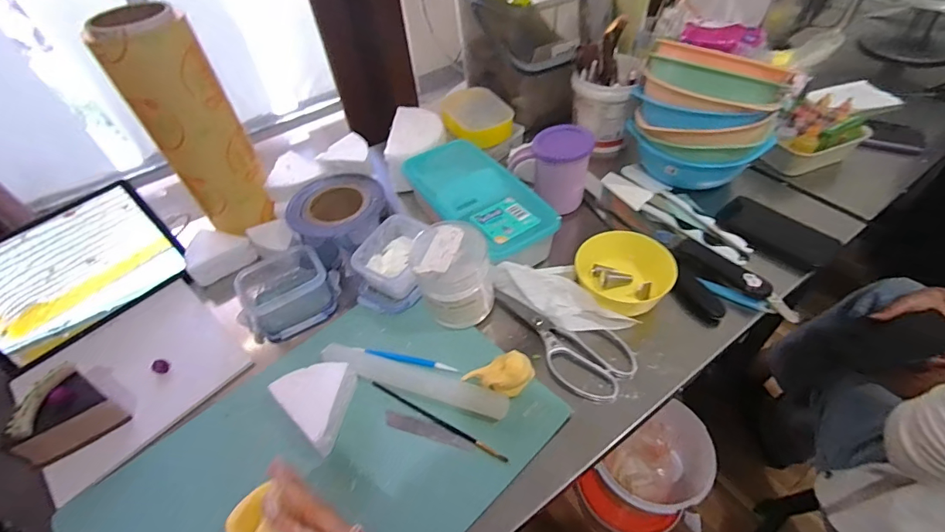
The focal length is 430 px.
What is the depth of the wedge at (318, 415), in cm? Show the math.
Edge pixels: (272, 382), (330, 452)
Physical size across the line of sight ≈ 9.9 cm
Apparent size = sqrt((330 - 272)^2 + (452 - 382)^2) = 91 px
Distance from the camera = focal length * physical size / apparent size = 430 * 9.9 / 91 = 46.8 cm
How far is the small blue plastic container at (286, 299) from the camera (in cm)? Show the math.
Edge pixels: (241, 321), (337, 273)
Physical size across the line of sight ≈ 14.2 cm
Apparent size = sqrt((337 - 241)^2 + (321 - 273)^2) = 107 px
Distance from the camera = focal length * physical size / apparent size = 430 * 14.2 / 107 = 57.1 cm
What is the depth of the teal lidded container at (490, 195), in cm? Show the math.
Edge pixels: (418, 154), (548, 256)
Physical size across the line of sight ≈ 24.7 cm
Apparent size = sqrt((548 - 418)^2 + (256 - 154)^2) = 165 px
Distance from the camera = focal length * physical size / apparent size = 430 * 24.7 / 165 = 64.4 cm
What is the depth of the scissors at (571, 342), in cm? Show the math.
Edge pixels: (495, 301), (635, 355)
Physical size across the line of sight ≈ 17.9 cm
Apparent size = sqrt((635 - 495)^2 + (355 - 301)^2) = 150 px
Distance from the camera = focal length * physical size / apparent size = 430 * 17.9 / 150 = 51.3 cm
